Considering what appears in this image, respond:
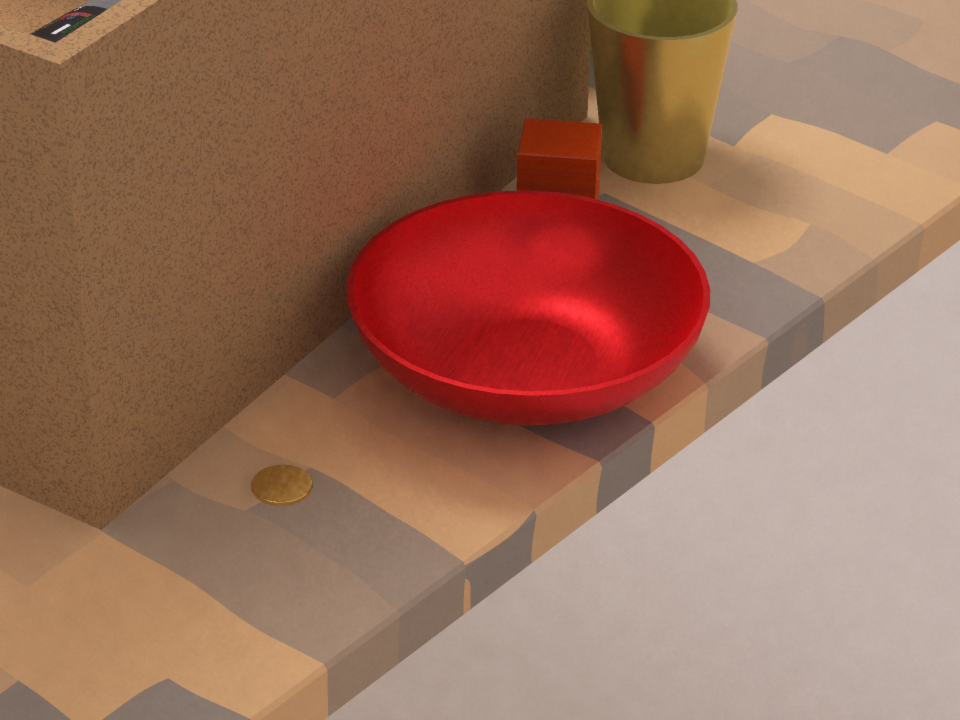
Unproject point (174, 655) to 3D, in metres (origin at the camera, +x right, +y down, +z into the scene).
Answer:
(-0.119, 0.115, 1.061)

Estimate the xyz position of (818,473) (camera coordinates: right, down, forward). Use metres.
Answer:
(0.314, 0.105, 2.520)

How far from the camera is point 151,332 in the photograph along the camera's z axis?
1.107 metres

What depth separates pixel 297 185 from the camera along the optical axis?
3.839ft

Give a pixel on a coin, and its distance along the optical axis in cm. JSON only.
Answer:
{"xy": [281, 485], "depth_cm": 114.6}

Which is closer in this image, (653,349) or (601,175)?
(653,349)

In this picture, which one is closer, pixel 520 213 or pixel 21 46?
pixel 21 46

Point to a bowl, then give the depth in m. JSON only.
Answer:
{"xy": [528, 305], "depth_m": 1.252}

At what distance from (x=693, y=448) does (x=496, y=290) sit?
1313 mm

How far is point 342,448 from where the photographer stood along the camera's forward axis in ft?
3.839

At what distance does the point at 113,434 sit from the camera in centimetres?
110.8

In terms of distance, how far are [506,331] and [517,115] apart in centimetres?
14.3

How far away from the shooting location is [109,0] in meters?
1.290

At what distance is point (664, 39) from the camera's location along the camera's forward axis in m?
1.289

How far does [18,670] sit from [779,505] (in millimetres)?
1497

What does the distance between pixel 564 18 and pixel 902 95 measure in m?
0.199

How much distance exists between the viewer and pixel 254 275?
1.163 meters

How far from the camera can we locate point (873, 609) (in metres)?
2.365

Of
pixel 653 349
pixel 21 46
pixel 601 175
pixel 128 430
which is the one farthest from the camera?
pixel 601 175
